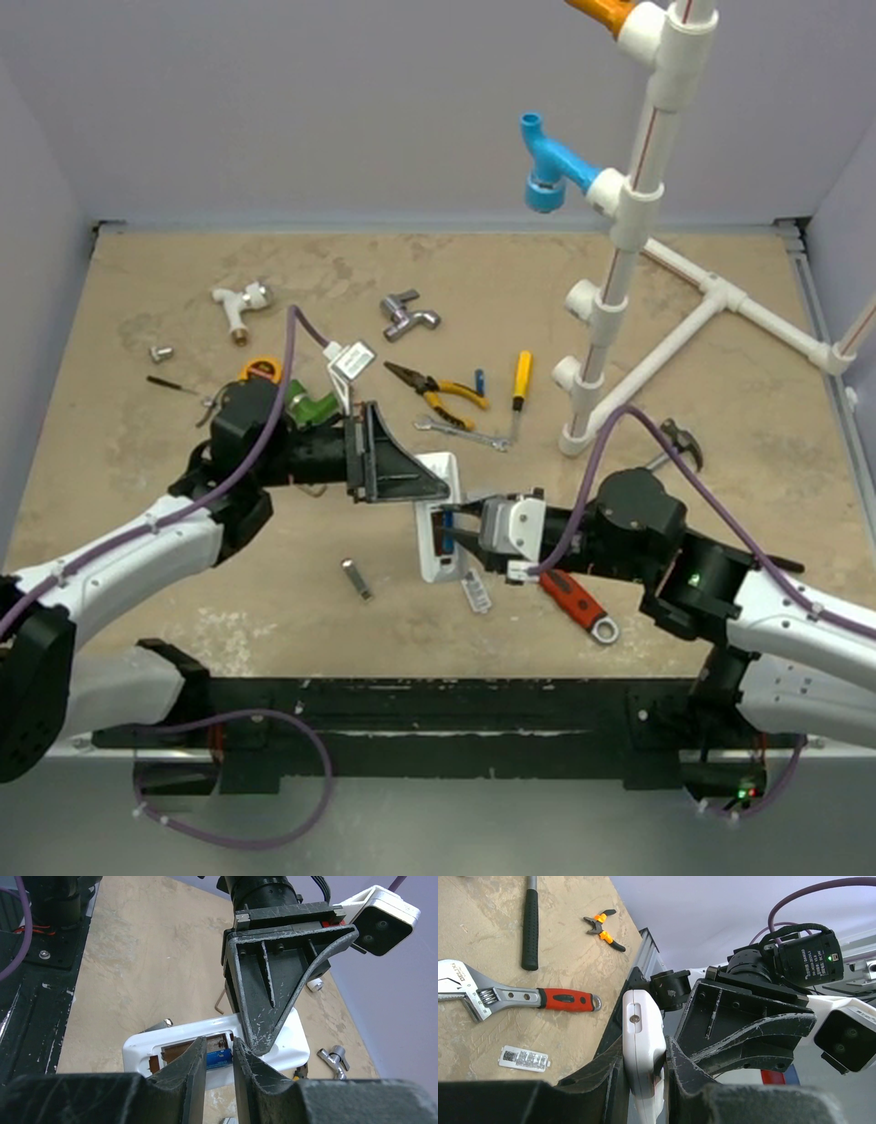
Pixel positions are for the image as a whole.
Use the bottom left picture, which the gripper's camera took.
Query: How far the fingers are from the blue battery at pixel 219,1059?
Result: ~0.011 metres
